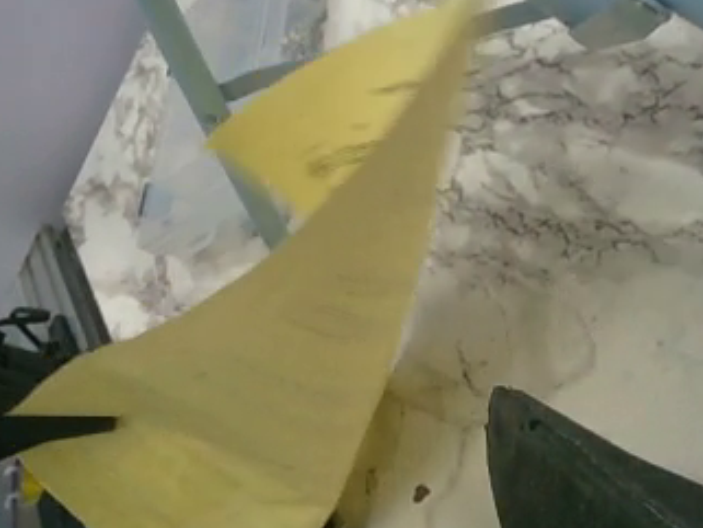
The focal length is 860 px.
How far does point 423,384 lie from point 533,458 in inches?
10.28

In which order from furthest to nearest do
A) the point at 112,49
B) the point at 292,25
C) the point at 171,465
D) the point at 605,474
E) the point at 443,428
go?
the point at 112,49, the point at 292,25, the point at 443,428, the point at 171,465, the point at 605,474

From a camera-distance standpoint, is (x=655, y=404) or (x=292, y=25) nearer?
(x=655, y=404)

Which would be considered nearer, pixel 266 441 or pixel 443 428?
pixel 266 441

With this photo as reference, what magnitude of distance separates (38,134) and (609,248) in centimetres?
72.3

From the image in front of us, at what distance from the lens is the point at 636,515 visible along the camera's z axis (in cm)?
9.0

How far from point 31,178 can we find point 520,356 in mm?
712

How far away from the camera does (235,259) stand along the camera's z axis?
1.835ft

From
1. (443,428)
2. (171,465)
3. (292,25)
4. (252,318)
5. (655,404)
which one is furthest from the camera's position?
(292,25)

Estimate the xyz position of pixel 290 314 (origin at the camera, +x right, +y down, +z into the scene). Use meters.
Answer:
(-0.019, 0.016, 0.267)

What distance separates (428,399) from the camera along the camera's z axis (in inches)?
14.87

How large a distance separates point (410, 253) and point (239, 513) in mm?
145

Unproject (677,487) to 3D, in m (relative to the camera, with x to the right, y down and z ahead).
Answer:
(0.036, 0.025, 0.098)

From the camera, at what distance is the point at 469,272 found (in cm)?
38.4

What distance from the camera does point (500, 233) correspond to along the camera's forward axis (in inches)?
14.81

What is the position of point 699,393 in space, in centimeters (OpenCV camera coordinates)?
(11.0, 4.1, 28.3)

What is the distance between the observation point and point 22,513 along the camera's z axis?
2.337ft

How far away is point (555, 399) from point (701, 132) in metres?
0.108

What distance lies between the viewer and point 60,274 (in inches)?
32.99

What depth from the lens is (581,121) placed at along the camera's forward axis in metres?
0.361

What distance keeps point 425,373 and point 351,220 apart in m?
0.152

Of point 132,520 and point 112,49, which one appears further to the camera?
point 112,49

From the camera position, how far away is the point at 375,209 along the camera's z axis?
24.9cm
